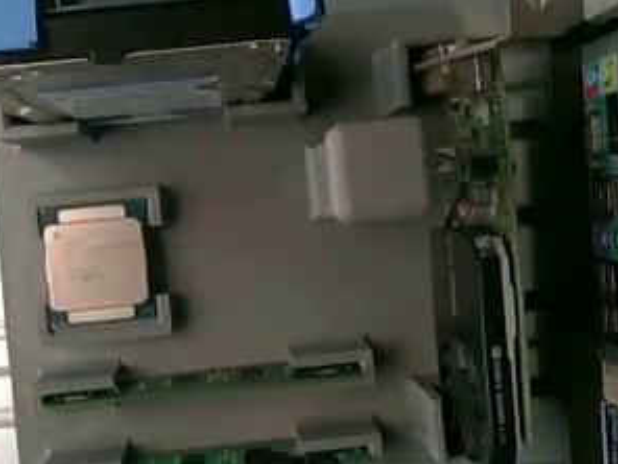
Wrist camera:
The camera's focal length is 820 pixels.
<question>Can you estimate how far the point at (159, 118) is from the point at (385, 212)? I need it in cm.</question>
<answer>14.5 cm</answer>
<question>Where along the depth axis is the point at (324, 287), counting from the camera? I need it in cm.</question>
<answer>37.3 cm</answer>
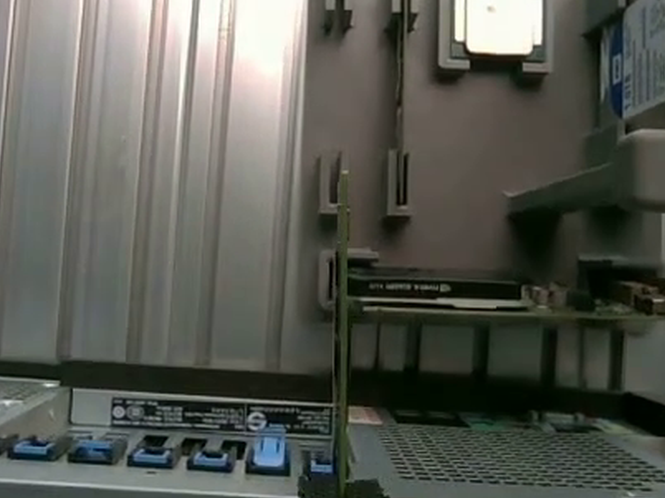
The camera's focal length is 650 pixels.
<question>Can you estimate how far the point at (35, 20) is from the point at (282, 224)? I need it in cm.</question>
<answer>18.5 cm</answer>
<question>Where along the depth axis is the point at (35, 20), counting from the camera? I need it in cm.</question>
<answer>37.0 cm</answer>
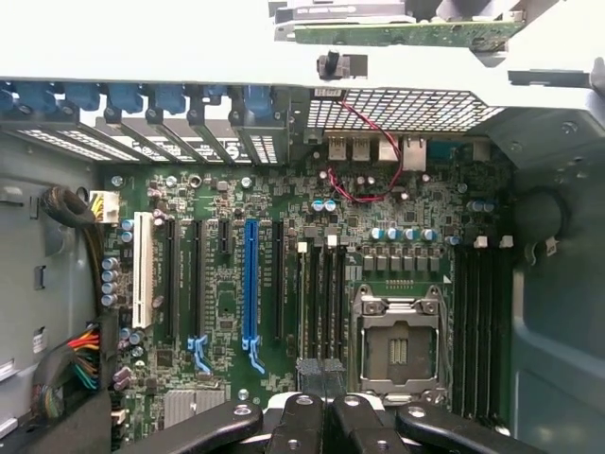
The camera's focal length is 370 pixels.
<question>Can you estimate how far the point at (474, 324) is from the point at (97, 365)? I need it in cm.</question>
<answer>28.8 cm</answer>
<question>Where along the depth axis is the point at (304, 23), counting from the camera? I need it in cm.</question>
<answer>23.3 cm</answer>
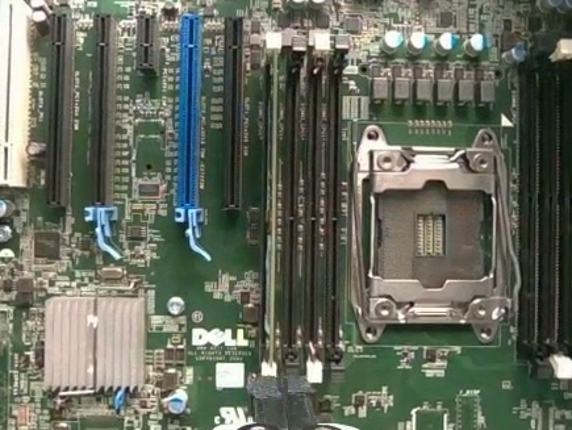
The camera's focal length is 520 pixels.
<question>Can you estimate how far the point at (259, 159) is from the point at (534, 357)? I need it in cm.</question>
<answer>15.9 cm</answer>
<question>Where along the depth axis is the point at (61, 50), counting from the camera? I need it in cm.</question>
<answer>23.3 cm</answer>
